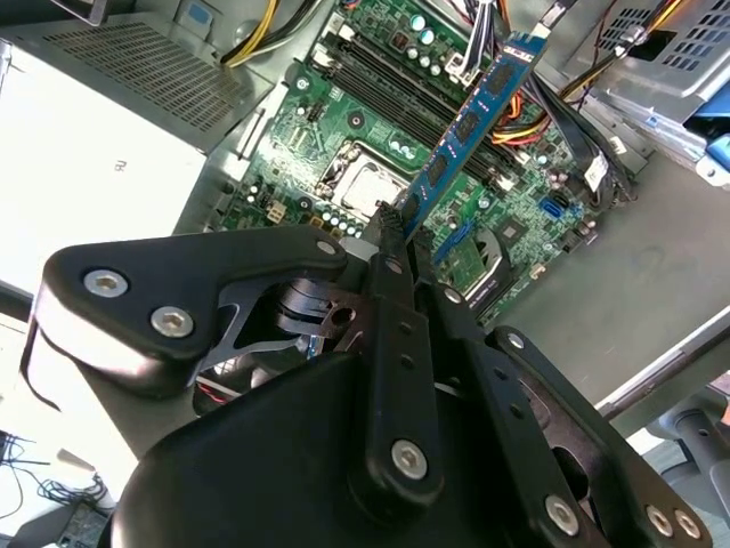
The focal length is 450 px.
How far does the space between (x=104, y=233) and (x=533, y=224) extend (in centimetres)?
29.0

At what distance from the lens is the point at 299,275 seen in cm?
10.4

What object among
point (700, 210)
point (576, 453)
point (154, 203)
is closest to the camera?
point (576, 453)

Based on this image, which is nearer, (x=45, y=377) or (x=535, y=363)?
(x=45, y=377)

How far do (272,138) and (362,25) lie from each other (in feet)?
0.316

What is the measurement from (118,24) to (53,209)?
0.352 feet

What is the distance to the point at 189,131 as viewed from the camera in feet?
0.626

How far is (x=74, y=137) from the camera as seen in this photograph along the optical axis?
181mm

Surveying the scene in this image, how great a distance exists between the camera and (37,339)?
7.2cm

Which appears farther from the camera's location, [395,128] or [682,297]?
[395,128]

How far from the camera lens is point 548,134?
12.30 inches

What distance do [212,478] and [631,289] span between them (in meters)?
0.304

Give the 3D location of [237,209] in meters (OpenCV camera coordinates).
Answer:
(-0.097, -0.048, 0.351)

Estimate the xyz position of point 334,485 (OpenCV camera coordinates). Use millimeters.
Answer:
(-4, 29, 62)

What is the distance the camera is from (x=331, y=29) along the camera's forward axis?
0.926ft

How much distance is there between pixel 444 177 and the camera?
0.153 meters

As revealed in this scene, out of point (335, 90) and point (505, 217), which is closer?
point (335, 90)

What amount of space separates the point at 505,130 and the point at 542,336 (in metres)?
0.167

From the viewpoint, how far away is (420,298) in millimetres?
128

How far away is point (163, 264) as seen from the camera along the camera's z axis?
0.268ft

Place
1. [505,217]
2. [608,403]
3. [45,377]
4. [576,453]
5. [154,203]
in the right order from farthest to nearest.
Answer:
1. [505,217]
2. [608,403]
3. [154,203]
4. [576,453]
5. [45,377]

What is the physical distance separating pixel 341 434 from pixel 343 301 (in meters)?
0.045

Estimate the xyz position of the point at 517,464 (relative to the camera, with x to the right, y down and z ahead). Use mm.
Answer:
(24, 30, 71)
